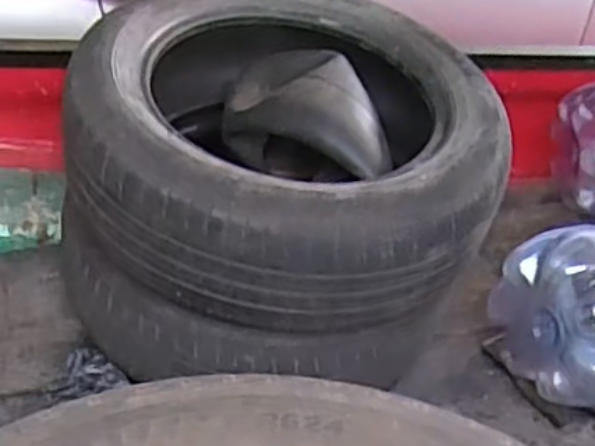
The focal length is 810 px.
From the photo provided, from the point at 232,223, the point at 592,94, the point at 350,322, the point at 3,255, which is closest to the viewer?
the point at 232,223

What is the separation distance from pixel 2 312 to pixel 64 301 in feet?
0.292

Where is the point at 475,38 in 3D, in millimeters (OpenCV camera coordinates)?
(387, -401, 1789)

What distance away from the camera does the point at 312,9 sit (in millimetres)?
1170

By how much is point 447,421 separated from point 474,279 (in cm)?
83.9

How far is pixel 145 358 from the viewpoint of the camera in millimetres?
1022

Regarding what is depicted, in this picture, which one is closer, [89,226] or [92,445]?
[92,445]

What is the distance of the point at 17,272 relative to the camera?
1.203 metres

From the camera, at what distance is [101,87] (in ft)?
3.101

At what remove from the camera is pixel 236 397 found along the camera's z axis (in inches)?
19.89

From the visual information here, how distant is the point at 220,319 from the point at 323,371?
0.151m

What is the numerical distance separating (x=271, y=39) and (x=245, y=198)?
57.7 centimetres

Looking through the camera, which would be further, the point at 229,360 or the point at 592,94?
the point at 592,94

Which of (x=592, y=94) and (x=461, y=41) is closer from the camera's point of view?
(x=592, y=94)

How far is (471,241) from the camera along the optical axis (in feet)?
3.176

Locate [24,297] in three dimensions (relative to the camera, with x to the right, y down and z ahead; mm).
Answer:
(-398, 109, 1175)

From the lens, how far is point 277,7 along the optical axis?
46.00 inches

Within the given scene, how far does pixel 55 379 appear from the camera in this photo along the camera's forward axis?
1.069 metres

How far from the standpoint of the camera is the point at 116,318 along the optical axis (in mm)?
1018

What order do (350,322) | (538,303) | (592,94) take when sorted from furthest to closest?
(592,94)
(538,303)
(350,322)

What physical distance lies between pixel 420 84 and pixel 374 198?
313mm

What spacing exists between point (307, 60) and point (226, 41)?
25.6 cm

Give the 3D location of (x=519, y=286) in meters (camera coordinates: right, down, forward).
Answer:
(0.302, 0.087, 1.117)
